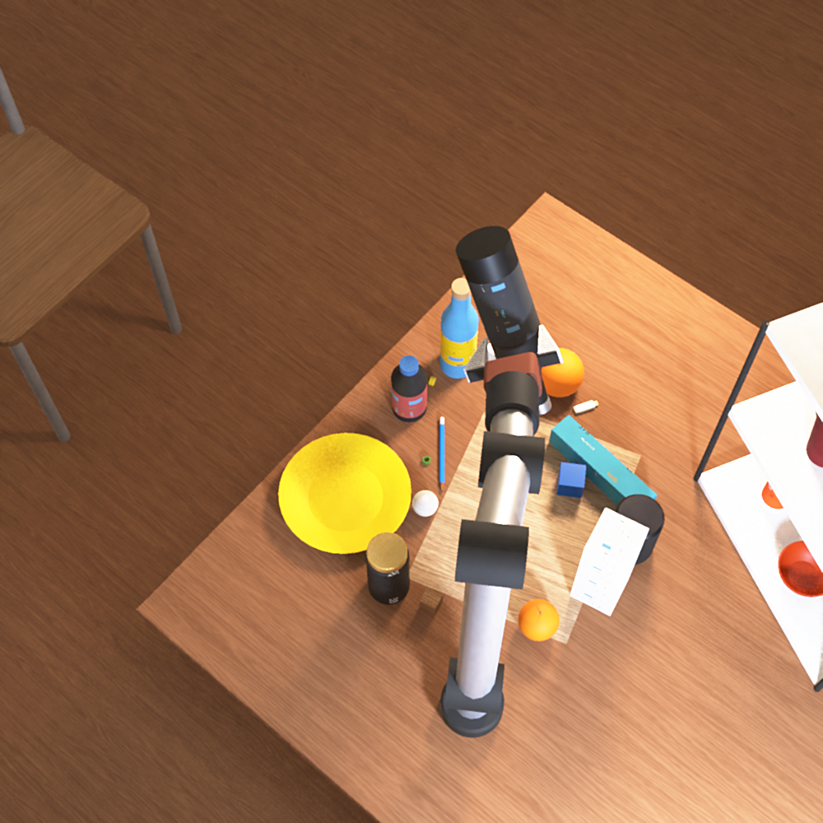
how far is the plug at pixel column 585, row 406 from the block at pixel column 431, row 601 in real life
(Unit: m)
About 0.43 m.

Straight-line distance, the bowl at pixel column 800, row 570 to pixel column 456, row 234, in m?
Just about 1.56 m.

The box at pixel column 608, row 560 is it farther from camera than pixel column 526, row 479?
yes

